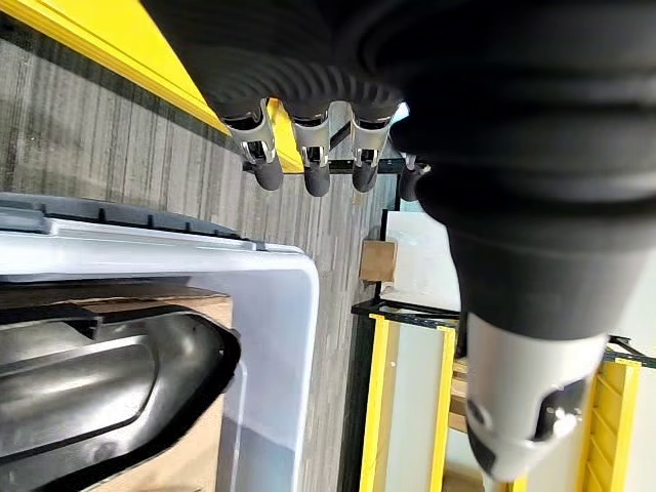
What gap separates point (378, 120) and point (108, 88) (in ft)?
1.990

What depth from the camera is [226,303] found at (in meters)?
0.340

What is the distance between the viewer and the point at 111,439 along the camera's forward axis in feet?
0.838

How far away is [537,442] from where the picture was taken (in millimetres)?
66

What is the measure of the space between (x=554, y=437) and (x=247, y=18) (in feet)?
0.337

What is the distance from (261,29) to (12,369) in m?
0.264

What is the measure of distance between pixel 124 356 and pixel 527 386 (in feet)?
0.950

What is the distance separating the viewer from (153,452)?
27.3 cm

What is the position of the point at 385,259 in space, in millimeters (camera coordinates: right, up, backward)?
(246, 23, -1547)

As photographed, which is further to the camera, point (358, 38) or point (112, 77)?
point (112, 77)

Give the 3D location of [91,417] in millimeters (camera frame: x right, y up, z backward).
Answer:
(-184, -116, -244)

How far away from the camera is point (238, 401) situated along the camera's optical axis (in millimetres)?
394

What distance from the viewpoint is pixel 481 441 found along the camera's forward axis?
0.246 feet

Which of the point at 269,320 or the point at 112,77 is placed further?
the point at 112,77

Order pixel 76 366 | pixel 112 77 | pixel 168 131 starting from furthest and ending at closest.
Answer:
1. pixel 168 131
2. pixel 112 77
3. pixel 76 366

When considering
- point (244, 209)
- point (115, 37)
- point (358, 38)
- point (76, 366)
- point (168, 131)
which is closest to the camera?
point (358, 38)

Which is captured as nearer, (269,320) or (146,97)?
(269,320)

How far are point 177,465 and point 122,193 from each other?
0.480m

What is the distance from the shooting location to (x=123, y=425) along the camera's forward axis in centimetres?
26.3

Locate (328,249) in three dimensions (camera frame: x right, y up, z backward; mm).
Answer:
(-26, 60, -1287)

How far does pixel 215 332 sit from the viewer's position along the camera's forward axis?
0.322m

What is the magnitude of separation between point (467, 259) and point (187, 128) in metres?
0.753

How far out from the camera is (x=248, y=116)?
115 mm
